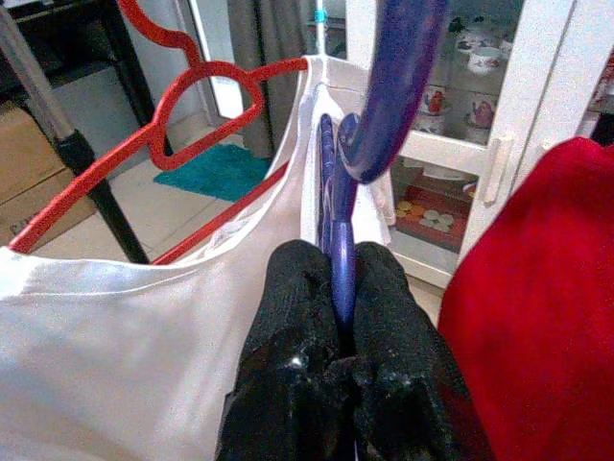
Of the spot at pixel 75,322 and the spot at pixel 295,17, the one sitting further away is the spot at pixel 295,17.
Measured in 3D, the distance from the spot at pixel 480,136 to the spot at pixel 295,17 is 62.8 cm.
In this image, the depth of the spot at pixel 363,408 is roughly 5.9 cm.
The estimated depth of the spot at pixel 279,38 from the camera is 109.3 cm.
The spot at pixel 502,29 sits 61.3 cm from the camera.
